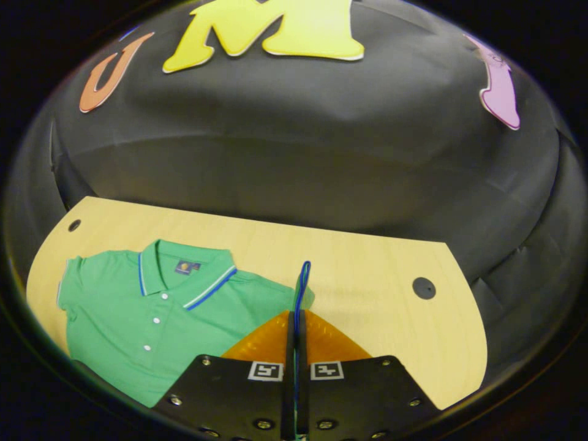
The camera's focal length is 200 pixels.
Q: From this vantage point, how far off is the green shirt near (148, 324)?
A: Roughly 17.9 cm from the viewpoint.
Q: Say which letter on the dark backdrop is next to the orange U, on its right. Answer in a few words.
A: The yellow M
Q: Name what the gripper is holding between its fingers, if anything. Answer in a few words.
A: A thin blue loop, possibly a cord
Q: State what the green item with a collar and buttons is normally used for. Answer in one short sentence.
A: It is worn as clothing on the upper body.
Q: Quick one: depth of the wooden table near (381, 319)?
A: Close to 23.5 cm.
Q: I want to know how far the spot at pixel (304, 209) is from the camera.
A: Around 38.4 cm.
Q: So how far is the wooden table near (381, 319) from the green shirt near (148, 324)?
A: My estimate is 33.4 cm.
